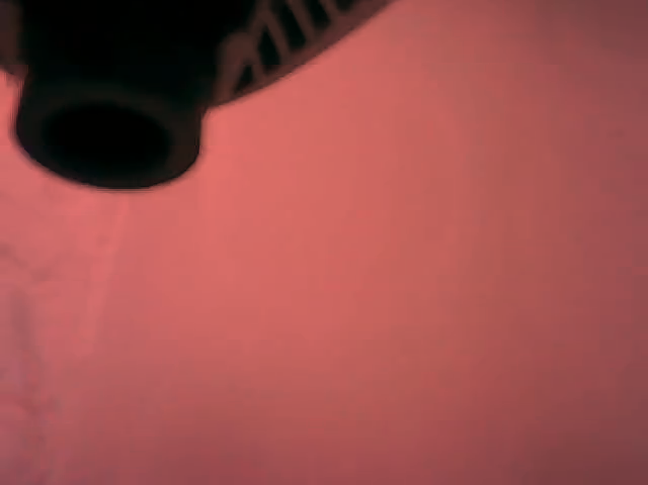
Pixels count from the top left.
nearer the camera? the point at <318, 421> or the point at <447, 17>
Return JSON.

{"answer": "point at <447, 17>"}

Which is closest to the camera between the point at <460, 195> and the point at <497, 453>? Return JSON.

{"answer": "point at <460, 195>"}

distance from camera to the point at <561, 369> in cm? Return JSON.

{"answer_cm": 23.7}

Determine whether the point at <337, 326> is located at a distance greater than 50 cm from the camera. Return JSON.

{"answer": false}

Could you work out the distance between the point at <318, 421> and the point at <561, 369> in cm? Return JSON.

{"answer_cm": 13.0}

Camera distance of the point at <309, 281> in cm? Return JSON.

{"answer_cm": 22.5}

